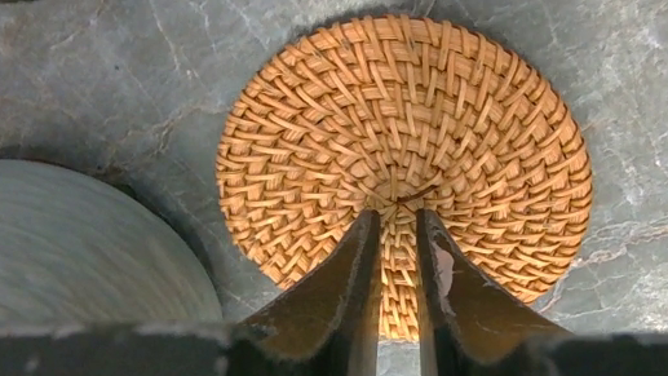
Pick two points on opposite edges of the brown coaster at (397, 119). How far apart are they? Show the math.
Actual span ≈ 9.8 cm
Edge pixels: (243, 93), (574, 256)
Span in the image = √((574 − 243)² + (256 − 93)²) = 369 px
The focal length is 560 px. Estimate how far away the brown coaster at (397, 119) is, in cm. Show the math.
Depth = focal length × actual span ÷ span in the image = 560 × 9.8 ÷ 369 = 14.9 cm
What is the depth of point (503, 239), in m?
0.152
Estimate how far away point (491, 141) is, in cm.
13.8
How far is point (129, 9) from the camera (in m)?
0.139
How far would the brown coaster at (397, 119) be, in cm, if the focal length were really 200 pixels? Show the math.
Depth = focal length × actual span ÷ span in the image = 200 × 9.8 ÷ 369 = 5.3 cm
